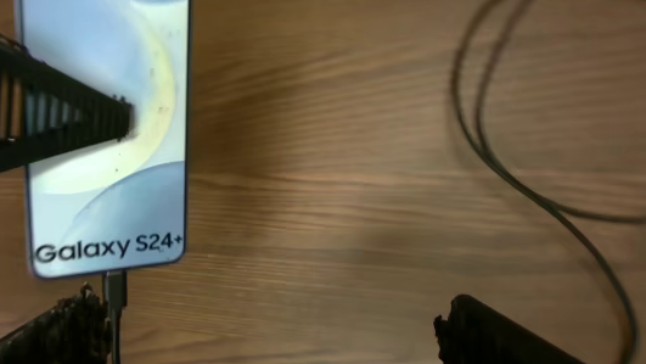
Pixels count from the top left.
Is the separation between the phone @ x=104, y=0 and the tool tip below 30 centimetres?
Yes
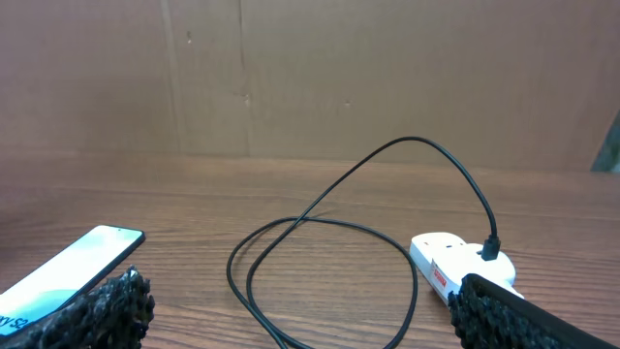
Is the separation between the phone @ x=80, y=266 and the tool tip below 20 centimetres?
No
